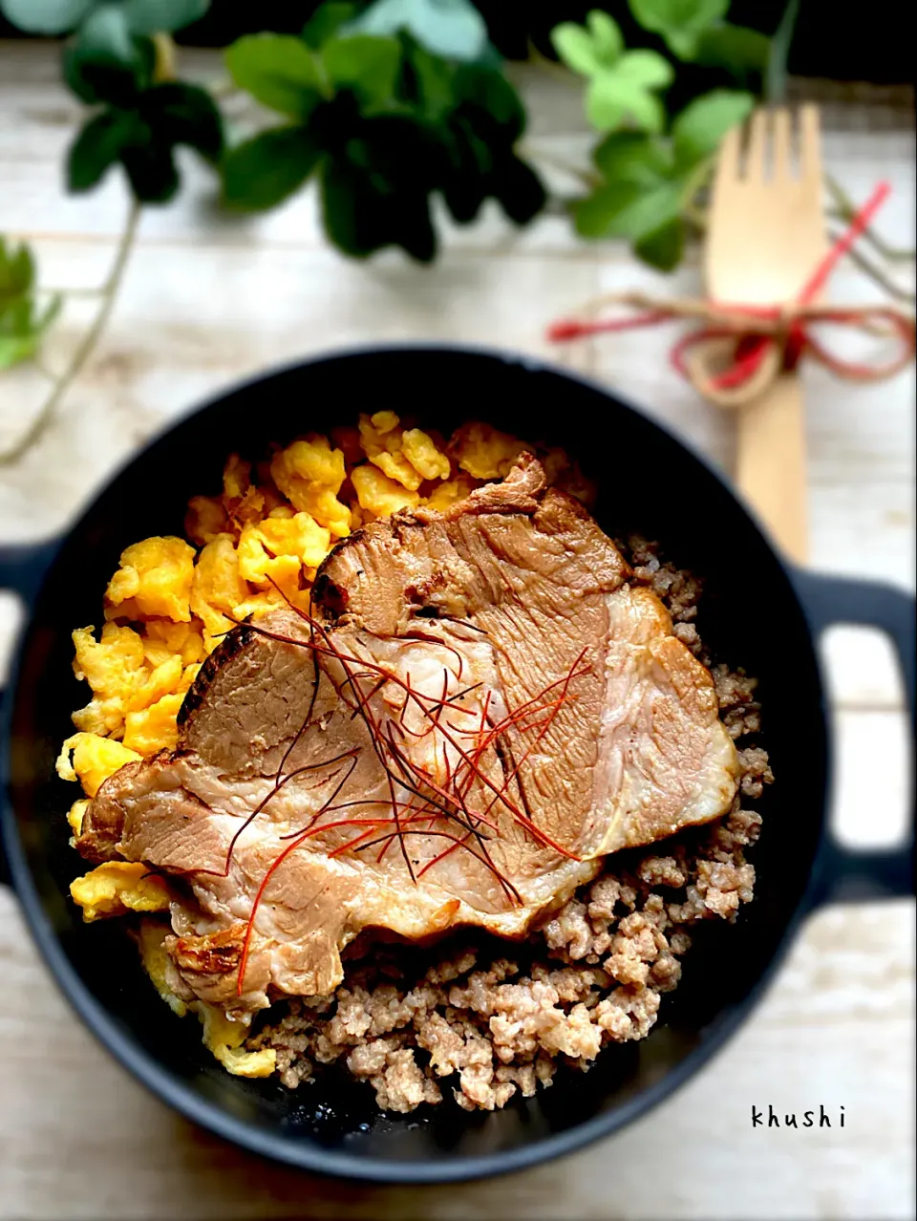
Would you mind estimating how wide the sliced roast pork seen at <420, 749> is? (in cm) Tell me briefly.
8.2 centimetres wide.
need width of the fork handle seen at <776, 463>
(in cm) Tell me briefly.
About 1.6 centimetres.
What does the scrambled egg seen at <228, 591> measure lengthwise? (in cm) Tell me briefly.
That's around 11.6 centimetres.
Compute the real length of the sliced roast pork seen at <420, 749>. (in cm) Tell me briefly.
I'd say 12.3 centimetres.
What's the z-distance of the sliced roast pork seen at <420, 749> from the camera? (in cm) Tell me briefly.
I'd estimate 33.9 centimetres.
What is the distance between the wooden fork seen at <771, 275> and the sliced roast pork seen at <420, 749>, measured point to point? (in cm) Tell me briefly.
Looks like 14.2 centimetres.
